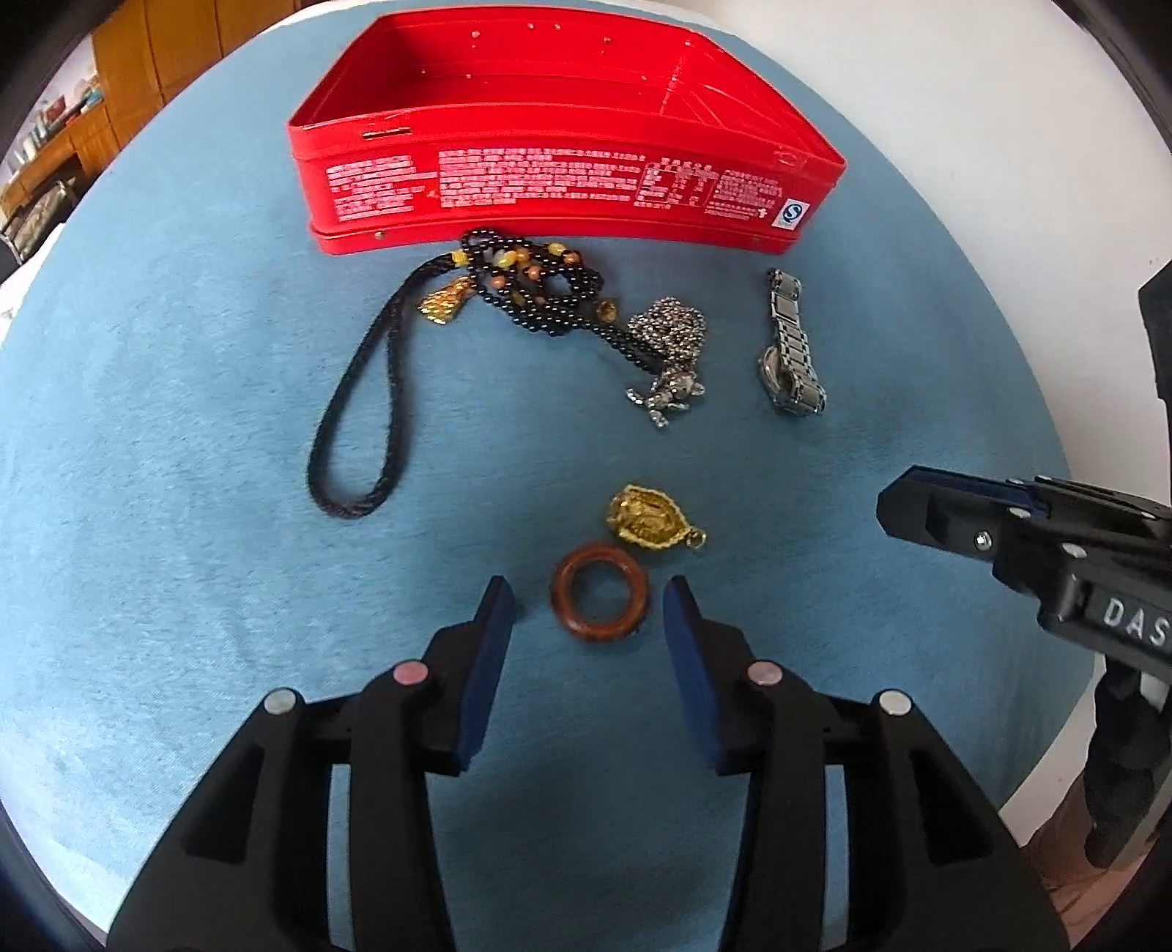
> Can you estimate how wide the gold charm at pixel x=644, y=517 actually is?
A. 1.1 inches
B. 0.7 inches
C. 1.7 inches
B.
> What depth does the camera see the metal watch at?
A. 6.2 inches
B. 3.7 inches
A.
